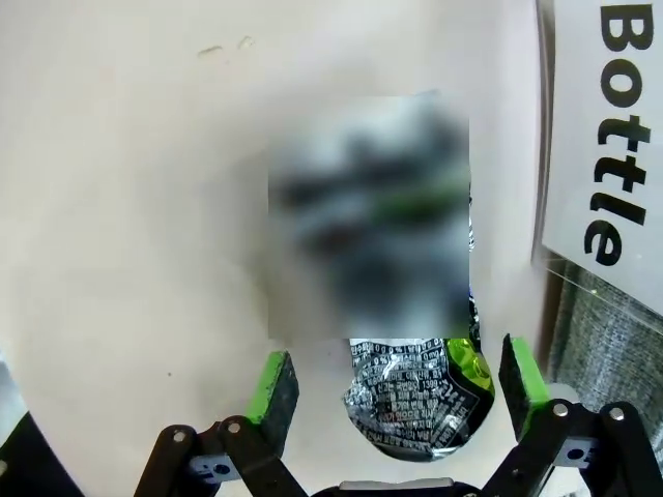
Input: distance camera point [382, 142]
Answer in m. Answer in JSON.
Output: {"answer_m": 0.085}
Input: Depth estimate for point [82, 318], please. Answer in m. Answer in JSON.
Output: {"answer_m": 0.156}
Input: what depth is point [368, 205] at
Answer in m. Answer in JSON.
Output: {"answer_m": 0.095}
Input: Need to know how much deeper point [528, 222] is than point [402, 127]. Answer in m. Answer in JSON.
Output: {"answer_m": 0.066}
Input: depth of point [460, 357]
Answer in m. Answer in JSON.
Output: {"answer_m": 0.140}
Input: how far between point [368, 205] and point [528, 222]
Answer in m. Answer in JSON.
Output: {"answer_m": 0.096}
